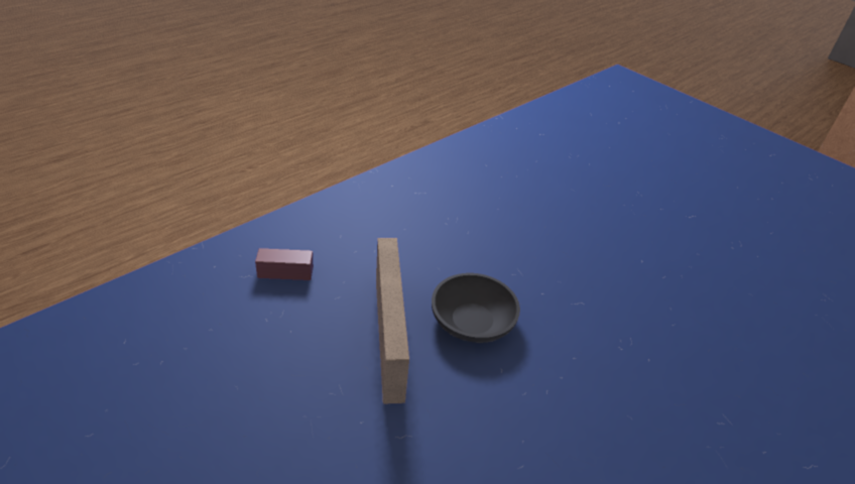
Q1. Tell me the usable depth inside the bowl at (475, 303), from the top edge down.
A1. 3 centimeters.

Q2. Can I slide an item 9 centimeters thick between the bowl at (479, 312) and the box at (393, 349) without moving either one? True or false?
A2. False.

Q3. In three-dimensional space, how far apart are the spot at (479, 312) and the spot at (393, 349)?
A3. 18 centimeters.

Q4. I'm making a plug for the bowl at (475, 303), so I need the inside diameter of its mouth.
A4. 10 centimeters.

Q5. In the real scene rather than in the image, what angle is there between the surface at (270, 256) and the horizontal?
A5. 1°.

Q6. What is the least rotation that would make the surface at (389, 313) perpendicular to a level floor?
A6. 90°.

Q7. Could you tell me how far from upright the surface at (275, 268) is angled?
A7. 0°.

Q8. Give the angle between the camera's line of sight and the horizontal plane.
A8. 40°.

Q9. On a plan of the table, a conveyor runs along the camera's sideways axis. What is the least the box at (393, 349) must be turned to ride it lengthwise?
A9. 84°.

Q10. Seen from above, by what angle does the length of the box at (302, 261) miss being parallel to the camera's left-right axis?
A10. 1°.

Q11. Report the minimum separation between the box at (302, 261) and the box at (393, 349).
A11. 8 centimeters.

